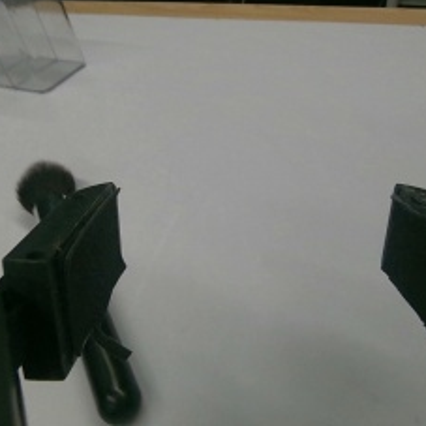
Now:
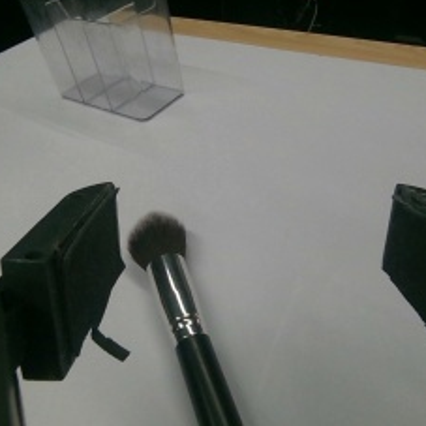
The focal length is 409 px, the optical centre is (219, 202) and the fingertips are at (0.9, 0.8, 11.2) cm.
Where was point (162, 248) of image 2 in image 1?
[47, 191]
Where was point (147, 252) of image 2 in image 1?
[32, 196]
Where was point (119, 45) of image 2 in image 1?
[16, 30]
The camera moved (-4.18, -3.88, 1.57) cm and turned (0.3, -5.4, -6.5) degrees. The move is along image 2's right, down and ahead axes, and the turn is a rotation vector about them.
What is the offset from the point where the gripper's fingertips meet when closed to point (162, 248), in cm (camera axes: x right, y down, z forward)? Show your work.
Same point in image 1: (47, 191)
Lens distortion: small
Corrected for the turn = (47, 191) rotated by (-0.3, 5.4, 6.5) degrees = (93, 177)
Parallax in y = 177 - 248 = -71 px
Pixels from centre = 177 - 202 = -25 px
Depth = (focal length * move down - pixels from centre * move ahead) / parallax = (409 * (-3.88) - (-25) * 1.57) / (-71) = (-1586.92 - (-39.25)) / (-71) = -1547.67 / (-71) = 21.8 cm
Right of the camera = (x - centre x) * depth / focal length = (162 - 219) * 21.8 / 409 = -3.0 cm
Down from the camera = (y - centre y) * depth / focal length = (248 - 202) * 21.8 / 409 = 2.5 cm
Offset = (right, down, depth) - fingertips = (-3.0, 2.5, 21.8) - (0.9, 0.8, 11.2) = (-3.9, 1.7, 10.6) cm
If I closed now, would that point be between the fingertips? no
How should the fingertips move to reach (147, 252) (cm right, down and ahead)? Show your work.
Same point in image 1: (32, 196)
Lens distortion: small
Corrected for the turn = (32, 196) rotated by (-0.3, 5.4, 6.5) degrees = (78, 180)
Parallax in y = 180 - 252 = -72 px
Pixels from centre = 180 - 202 = -22 px
Depth = (focal length * move down - pixels from centre * move ahead) / parallax = (409 * (-3.88) - (-22) * 1.57) / (-72) = (-1586.92 - (-34.54)) / (-72) = -1552.38 / (-72) = 21.6 cm
Right of the camera = (x - centre x) * depth / focal length = (147 - 219) * 21.6 / 409 = -3.8 cm
Down from the camera = (y - centre y) * depth / focal length = (252 - 202) * 21.6 / 409 = 2.6 cm
Offset = (right, down, depth) - fingertips = (-3.8, 2.6, 21.6) - (0.9, 0.8, 11.2) = (-4.7, 1.8, 10.4) cm
If I closed now, would that point be between the fingertips? no
